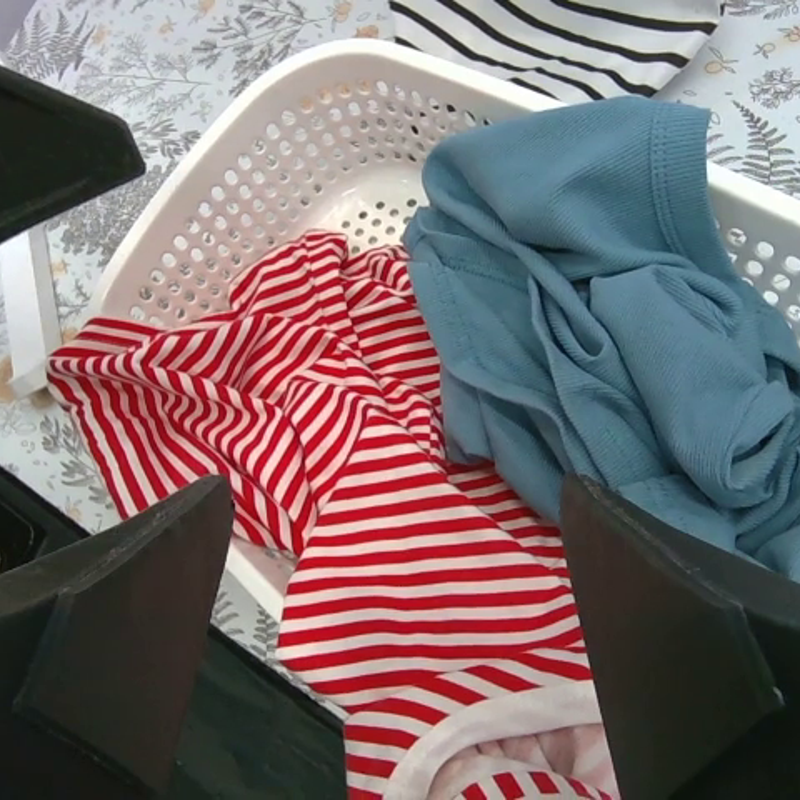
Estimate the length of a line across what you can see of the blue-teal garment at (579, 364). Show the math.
Actual span ≈ 14.6 cm
Opposite edges: (442, 395), (784, 320)
Span in the image = sqrt((784 - 442)^2 + (395 - 320)^2) = 350 px
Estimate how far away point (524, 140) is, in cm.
27.7
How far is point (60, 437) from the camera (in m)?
0.450
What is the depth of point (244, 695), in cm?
34.8
